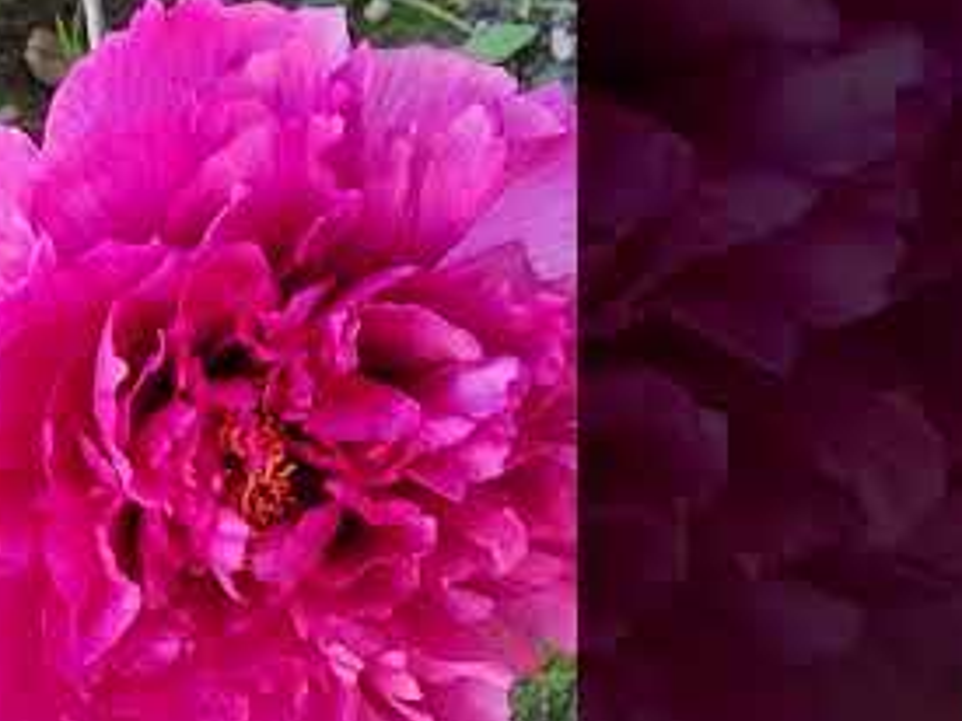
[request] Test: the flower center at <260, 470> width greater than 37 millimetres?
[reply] no
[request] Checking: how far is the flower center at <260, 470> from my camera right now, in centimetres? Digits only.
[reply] 75.8
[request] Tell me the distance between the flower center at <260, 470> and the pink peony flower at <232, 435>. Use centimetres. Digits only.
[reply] 0.9
